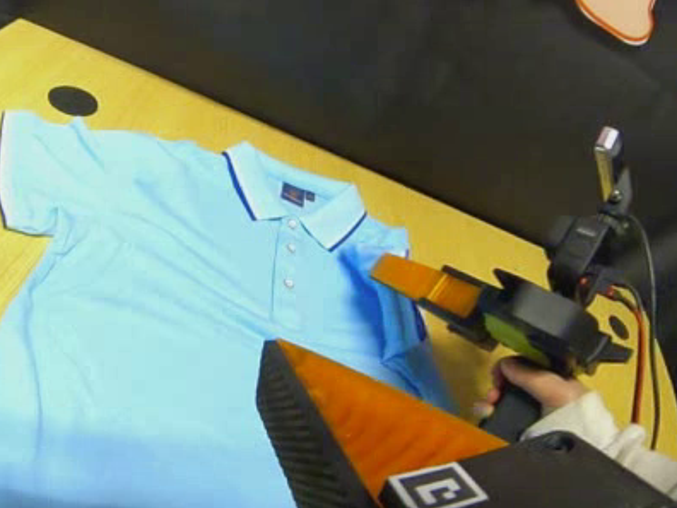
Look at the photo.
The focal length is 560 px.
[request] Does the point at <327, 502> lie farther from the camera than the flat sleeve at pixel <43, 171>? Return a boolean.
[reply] false
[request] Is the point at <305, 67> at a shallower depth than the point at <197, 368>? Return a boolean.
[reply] false
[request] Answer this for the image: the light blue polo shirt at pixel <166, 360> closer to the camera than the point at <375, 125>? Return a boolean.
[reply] true
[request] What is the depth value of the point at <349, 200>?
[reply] around 0.580 meters
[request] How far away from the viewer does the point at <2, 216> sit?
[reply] around 0.339 meters
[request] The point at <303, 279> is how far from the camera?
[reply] around 0.479 meters
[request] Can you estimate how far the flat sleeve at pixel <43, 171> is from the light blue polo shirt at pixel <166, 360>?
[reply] around 0.202 meters
